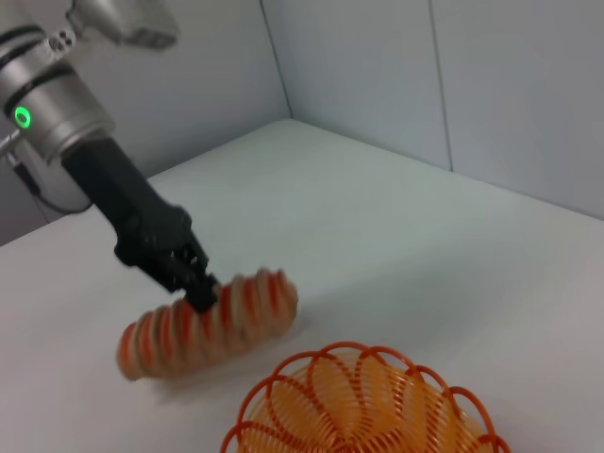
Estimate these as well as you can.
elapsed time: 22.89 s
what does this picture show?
a robot arm with a black gripper is holding a striped orange and pale sausage-shaped object over a white surface, near an orange woven basket.

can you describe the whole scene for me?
a grey robot arm with a green light reaches in from the upper left, its black gripper on a striped, rounded object in orange and pale tones. an orange basket with a looped rim sits at the bottom of the view. the surface is white and plain, with pale grey walls behind it.

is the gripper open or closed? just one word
closed

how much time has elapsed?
22.89 seconds have elapsed.

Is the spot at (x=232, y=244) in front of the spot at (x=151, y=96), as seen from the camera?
Yes.

